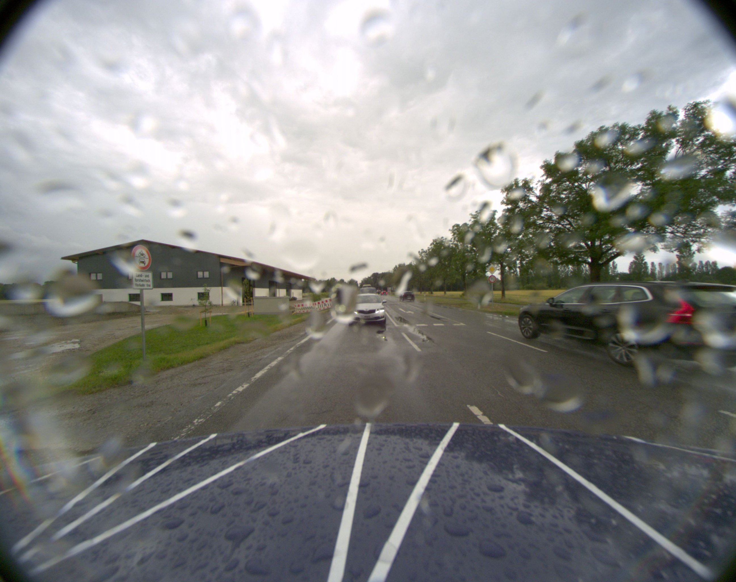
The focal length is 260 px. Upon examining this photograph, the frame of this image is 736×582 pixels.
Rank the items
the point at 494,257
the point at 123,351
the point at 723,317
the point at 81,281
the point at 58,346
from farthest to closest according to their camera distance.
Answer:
the point at 81,281 → the point at 494,257 → the point at 58,346 → the point at 123,351 → the point at 723,317

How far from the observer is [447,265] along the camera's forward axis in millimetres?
45518

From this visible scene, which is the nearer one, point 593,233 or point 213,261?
point 593,233

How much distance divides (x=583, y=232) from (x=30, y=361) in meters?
25.5

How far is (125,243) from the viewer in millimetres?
39776

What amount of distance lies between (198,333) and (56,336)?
784cm

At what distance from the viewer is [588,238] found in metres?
14.9

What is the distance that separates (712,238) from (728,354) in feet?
61.5

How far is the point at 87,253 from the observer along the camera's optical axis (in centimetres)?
4008

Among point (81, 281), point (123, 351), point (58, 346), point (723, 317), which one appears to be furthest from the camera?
point (81, 281)

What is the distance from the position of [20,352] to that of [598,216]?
1153 inches

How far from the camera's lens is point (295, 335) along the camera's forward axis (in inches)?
423

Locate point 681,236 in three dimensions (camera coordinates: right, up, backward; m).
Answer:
(20.79, 3.79, -17.22)

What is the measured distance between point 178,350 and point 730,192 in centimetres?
2496

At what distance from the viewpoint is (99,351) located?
33.6 ft

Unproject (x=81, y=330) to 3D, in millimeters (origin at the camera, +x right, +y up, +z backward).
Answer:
(-18464, -2345, -16586)

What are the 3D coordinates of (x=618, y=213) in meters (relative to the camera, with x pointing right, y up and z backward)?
(15.25, 4.88, -15.81)

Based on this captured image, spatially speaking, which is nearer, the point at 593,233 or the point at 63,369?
the point at 63,369

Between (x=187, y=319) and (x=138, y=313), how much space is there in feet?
30.3

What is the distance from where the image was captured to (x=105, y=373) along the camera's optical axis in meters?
6.90

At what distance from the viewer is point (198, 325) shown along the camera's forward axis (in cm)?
1736

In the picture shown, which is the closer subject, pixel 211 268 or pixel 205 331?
pixel 205 331

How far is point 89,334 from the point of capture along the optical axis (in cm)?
1460
